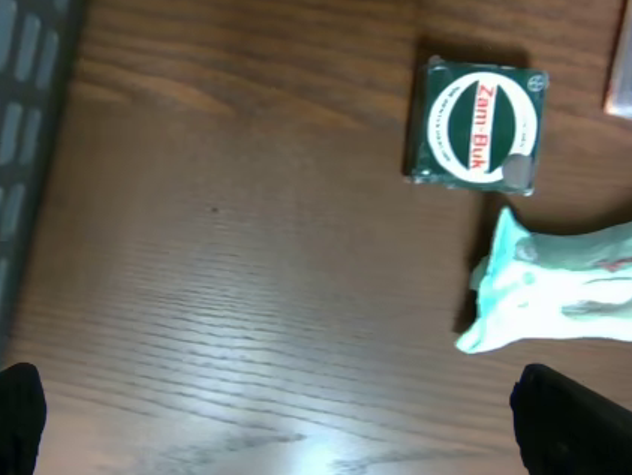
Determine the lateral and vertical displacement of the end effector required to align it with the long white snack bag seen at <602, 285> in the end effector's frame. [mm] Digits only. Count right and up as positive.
164, -62
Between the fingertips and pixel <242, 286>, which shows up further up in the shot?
pixel <242, 286>
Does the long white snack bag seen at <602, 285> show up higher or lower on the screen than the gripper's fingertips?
higher
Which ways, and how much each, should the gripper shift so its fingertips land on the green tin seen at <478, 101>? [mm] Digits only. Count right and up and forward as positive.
103, 19, 175
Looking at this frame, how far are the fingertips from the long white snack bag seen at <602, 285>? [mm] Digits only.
218
